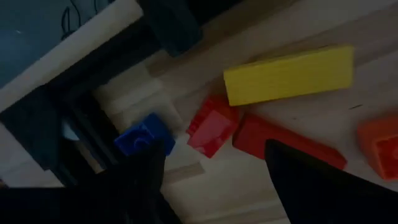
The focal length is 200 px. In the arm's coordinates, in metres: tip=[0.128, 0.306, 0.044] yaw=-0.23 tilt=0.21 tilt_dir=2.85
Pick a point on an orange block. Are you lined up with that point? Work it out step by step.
Orange block: at (380, 138)
Going straight down, the gripper lands at: (223, 131)
Gap right in the picture ≈ 0.092 m
Gap up in the picture ≈ 0.001 m
Picture right, in the arm's axes = (cos(yaw), sin(yaw)) = (cos(-0.23), sin(-0.23)) = (0.974, -0.228)
Picture up, in the arm's axes = (-sin(yaw), cos(yaw)) = (0.228, 0.974)
Move = gap right * picture right + gap up * picture up = 0.092 * (0.974, -0.228) + 0.001 * (0.228, 0.974) = (0.090, -0.020) m
Goal = tip + move = (0.128, 0.306) + (0.090, -0.020) = (0.218, 0.286) m
Distance to move = sqrt(0.090^2 + (-0.020)^2) = 0.092 m
Lined up (within 0.02 m)? 0.092 >= 0.02, so no
